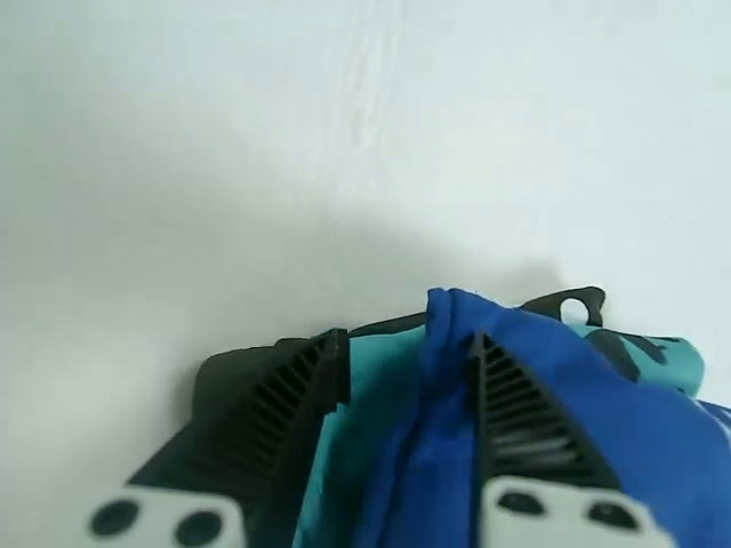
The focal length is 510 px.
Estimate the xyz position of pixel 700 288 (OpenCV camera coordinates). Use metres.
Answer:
(0.134, 0.006, 0.214)

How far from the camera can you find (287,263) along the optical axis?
0.180m

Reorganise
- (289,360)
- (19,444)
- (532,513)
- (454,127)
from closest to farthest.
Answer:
1. (532,513)
2. (289,360)
3. (19,444)
4. (454,127)

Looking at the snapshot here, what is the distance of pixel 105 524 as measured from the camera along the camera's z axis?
7.2 cm

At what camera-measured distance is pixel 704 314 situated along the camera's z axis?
214 millimetres

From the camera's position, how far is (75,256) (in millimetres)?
166

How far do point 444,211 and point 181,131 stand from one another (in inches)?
3.81

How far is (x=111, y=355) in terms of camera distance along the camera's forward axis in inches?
6.58

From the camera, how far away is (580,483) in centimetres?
8.2

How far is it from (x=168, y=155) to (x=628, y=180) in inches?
6.93

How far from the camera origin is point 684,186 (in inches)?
8.47

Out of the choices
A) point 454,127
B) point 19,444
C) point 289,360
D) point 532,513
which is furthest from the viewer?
point 454,127

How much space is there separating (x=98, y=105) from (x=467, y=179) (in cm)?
13.0

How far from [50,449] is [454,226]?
0.154 meters

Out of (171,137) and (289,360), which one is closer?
(289,360)

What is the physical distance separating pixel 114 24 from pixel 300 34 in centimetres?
6.2

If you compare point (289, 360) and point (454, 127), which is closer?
point (289, 360)

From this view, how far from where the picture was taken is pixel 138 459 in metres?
0.168

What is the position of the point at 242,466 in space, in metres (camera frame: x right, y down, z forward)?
(-0.023, 0.033, 0.088)

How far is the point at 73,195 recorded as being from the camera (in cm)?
16.7

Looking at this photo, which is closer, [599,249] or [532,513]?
[532,513]

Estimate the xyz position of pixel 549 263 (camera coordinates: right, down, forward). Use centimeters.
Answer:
(6.8, -0.4, 20.1)

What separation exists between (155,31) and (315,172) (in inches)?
2.78
